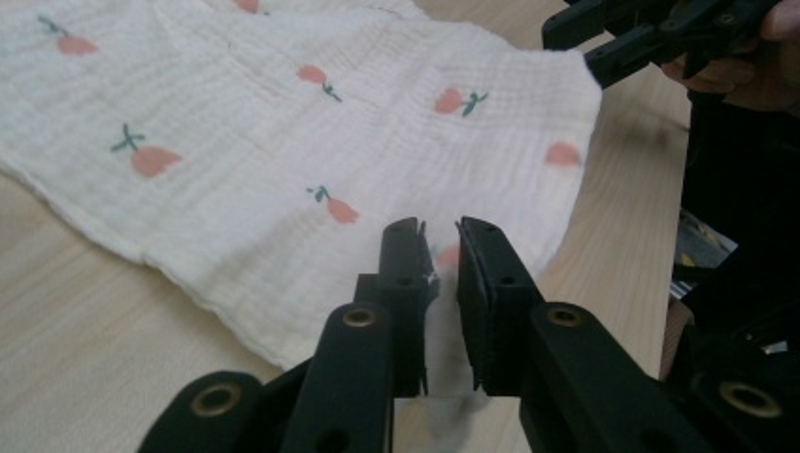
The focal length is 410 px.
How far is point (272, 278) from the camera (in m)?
0.16
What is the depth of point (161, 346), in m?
0.13
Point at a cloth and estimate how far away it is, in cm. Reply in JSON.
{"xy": [283, 142], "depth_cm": 20.1}
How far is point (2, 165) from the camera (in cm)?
14.8
